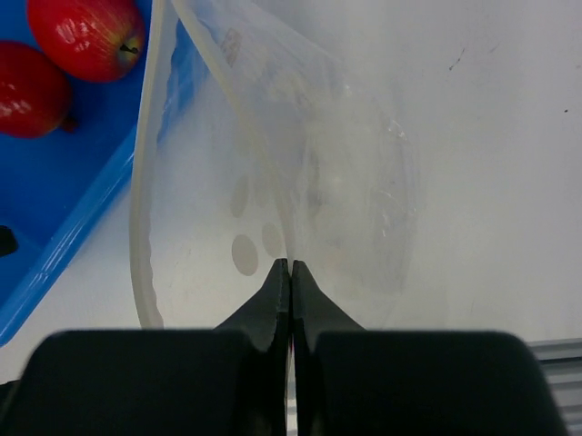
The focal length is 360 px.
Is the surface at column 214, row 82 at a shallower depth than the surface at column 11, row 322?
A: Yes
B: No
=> B
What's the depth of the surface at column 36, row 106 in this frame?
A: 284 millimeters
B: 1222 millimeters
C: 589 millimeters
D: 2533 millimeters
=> A
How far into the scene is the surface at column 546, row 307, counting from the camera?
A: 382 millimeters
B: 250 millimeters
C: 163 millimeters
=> A
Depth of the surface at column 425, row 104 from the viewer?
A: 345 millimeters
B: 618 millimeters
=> A
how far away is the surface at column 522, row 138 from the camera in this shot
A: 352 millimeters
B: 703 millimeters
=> A
